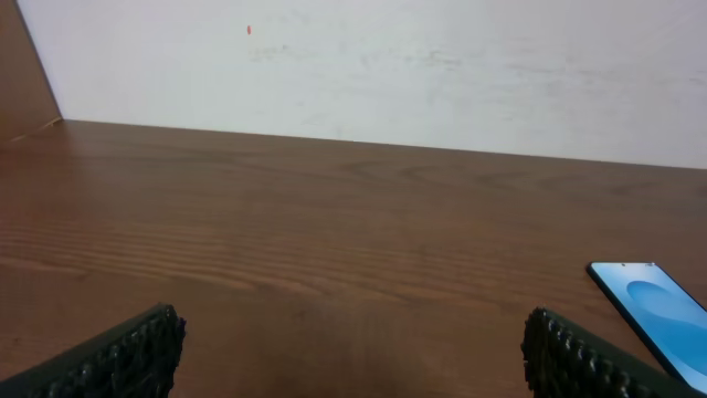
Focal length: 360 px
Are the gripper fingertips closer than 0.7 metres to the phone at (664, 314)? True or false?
True.
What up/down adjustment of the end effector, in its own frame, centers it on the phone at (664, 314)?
0.156 metres down.
